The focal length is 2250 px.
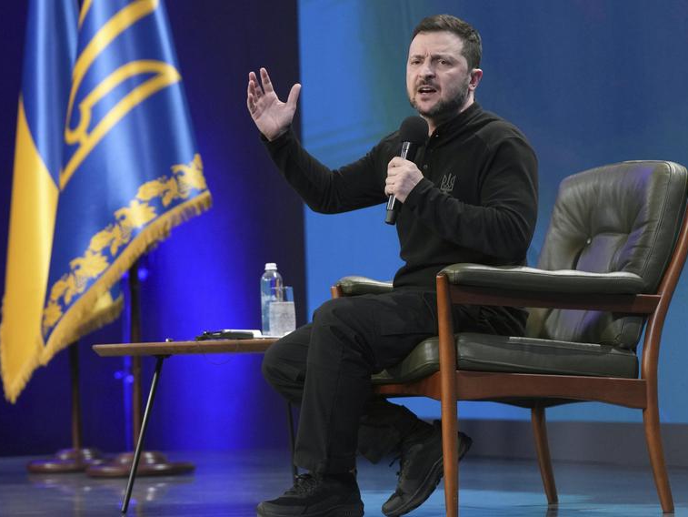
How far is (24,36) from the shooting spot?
1164cm

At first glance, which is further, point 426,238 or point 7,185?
point 7,185

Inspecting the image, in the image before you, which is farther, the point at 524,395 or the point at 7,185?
the point at 7,185

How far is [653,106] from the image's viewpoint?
8493mm

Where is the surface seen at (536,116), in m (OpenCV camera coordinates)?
(0.81, -0.60, 9.49)

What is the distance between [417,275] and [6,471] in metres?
4.69

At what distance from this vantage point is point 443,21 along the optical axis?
537 centimetres

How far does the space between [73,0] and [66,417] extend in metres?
2.37

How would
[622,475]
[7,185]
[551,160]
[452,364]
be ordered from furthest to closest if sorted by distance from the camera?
[7,185], [551,160], [622,475], [452,364]

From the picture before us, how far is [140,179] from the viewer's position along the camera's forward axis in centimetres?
915

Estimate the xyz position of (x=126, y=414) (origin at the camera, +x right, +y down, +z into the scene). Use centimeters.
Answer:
(-114, 82, 1185)

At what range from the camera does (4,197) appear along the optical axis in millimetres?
11714

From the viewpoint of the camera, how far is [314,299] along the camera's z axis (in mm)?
11853

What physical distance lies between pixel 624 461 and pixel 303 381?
3.63 meters

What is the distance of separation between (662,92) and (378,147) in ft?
9.10

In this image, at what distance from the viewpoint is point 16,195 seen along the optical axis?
10.3m

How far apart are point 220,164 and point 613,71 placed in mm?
3721

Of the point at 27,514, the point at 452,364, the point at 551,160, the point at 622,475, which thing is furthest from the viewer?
the point at 551,160

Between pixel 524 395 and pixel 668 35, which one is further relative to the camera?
pixel 668 35

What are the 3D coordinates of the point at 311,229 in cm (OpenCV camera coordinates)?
(-17, -15, 1191)

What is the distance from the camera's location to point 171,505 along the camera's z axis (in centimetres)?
641

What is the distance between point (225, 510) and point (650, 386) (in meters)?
1.37

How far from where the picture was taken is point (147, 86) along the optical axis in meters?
9.39
